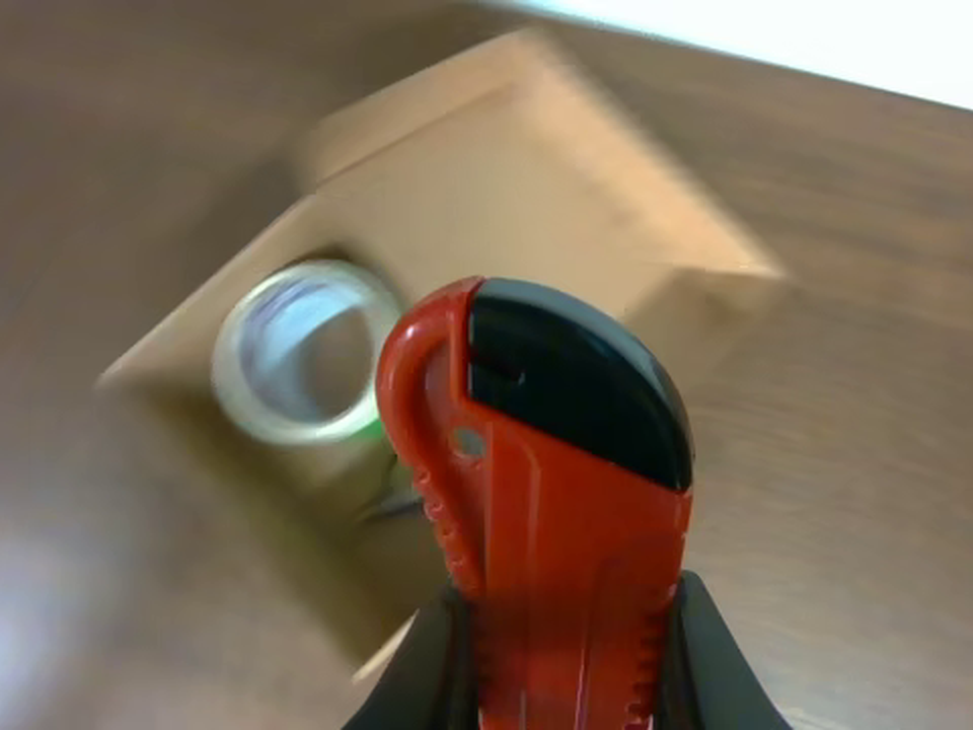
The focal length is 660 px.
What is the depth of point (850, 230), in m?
0.423
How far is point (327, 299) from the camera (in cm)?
37.5
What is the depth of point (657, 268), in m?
0.420
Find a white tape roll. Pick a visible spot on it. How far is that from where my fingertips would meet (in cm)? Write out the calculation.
Where the fingertips would meet: at (568, 604), depth ≈ 9.5 cm
White tape roll: at (321, 290), depth ≈ 35.8 cm
Ahead = object depth - fingertip depth = 35.8 - 9.5 = 26.3 cm
Right of the fingertips ≈ -13.5 cm
Down from the fingertips ≈ -7.4 cm
Total distance = √(ahead² + right² + down²) = √(26.3² + (-13.5)² + (-7.4)²) = 30.5 cm
